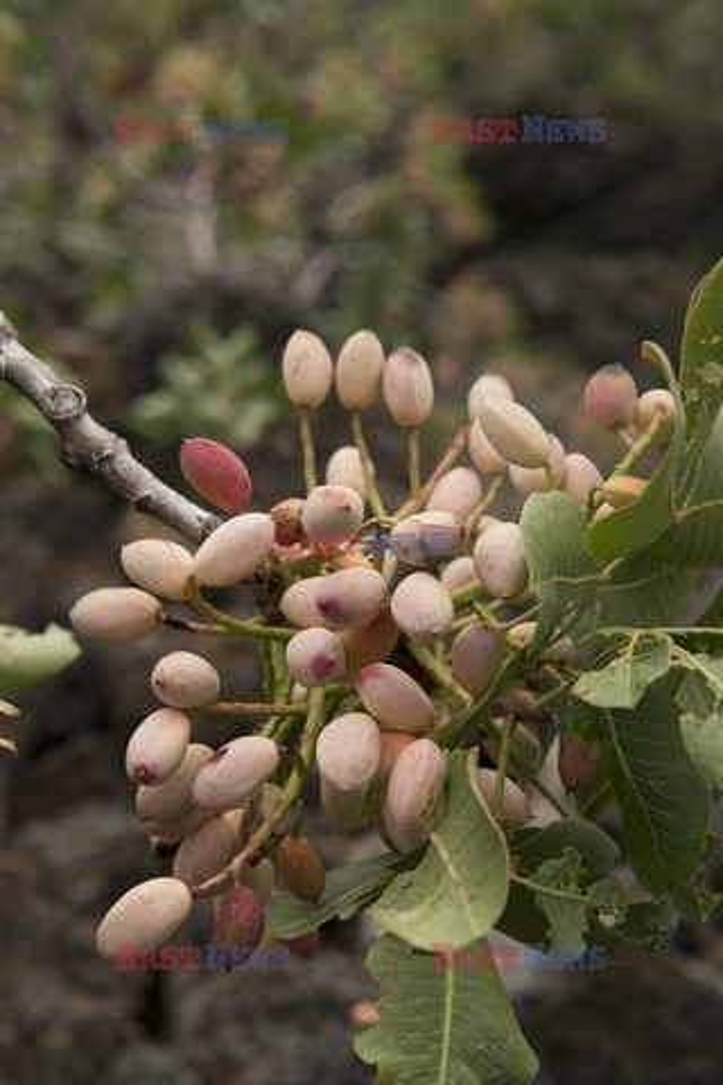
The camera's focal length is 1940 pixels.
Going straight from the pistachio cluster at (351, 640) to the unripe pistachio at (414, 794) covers 3.7 cm.
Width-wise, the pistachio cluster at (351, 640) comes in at 10.0 cm.
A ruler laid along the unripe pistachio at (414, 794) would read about 2.2 cm.
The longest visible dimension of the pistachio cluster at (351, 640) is 15.3 cm.
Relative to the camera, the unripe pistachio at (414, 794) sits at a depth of 36.4 cm.
